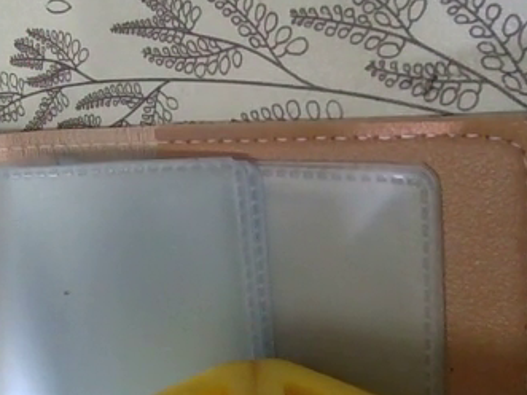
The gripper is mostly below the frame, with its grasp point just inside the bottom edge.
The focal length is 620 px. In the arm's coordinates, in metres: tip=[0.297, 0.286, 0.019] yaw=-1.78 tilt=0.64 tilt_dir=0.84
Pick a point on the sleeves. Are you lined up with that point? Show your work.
Sleeves: pixel (117, 282)
Going straight down, the gripper lands at: (276, 376)
Offset right in the image: about -0.024 m
Offset up in the image: about 0.014 m
Image right, in the arm's axes = (cos(yaw), sin(yaw)) = (cos(-1.78), sin(-1.78)) = (-0.208, -0.978)
Image up, in the arm's axes = (-sin(yaw), cos(yaw)) = (0.978, -0.208)
Move = offset right * image right + offset up * image up = -0.024 * (-0.208, -0.978) + 0.014 * (0.978, -0.208) = (0.019, 0.021) m
New position = tip + move = (0.297, 0.286) + (0.019, 0.021) = (0.316, 0.307) m
Distance to move = sqrt(0.019^2 + 0.021^2) = 0.028 m
Lined up (within 0.02 m)? 0.028 >= 0.02, so no
